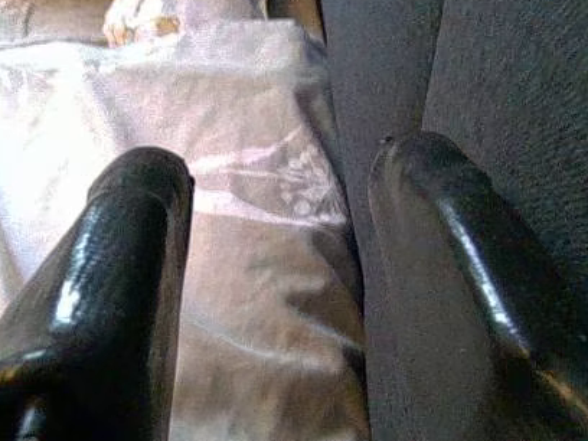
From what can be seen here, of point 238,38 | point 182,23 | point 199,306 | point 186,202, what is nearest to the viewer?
point 186,202

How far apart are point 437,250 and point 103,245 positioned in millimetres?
41

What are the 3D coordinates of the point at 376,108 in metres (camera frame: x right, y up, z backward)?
(0.039, 0.053, -0.274)

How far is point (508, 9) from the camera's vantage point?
0.374 feet

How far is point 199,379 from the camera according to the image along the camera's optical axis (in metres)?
0.243

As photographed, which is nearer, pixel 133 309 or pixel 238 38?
pixel 133 309

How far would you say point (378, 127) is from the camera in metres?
0.271

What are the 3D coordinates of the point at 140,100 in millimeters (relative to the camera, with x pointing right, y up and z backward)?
(-110, 85, -406)

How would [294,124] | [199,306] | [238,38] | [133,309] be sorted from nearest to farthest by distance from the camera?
[133,309] → [199,306] → [294,124] → [238,38]

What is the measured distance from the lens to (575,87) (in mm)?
87

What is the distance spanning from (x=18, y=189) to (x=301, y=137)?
0.583 feet

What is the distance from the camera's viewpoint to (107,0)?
2.415 feet

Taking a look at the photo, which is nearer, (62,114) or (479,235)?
(479,235)

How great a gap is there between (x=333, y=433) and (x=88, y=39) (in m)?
0.590

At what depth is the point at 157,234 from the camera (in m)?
0.069

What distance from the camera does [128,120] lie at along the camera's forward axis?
39.0 cm

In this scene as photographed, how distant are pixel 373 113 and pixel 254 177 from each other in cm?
9.2

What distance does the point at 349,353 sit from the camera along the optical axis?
27.3cm

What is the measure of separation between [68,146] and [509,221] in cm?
35.8

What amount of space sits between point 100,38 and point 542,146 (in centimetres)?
67.2

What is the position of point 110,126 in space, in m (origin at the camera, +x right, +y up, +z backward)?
(-0.126, 0.064, -0.388)

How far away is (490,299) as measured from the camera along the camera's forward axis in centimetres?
6.3
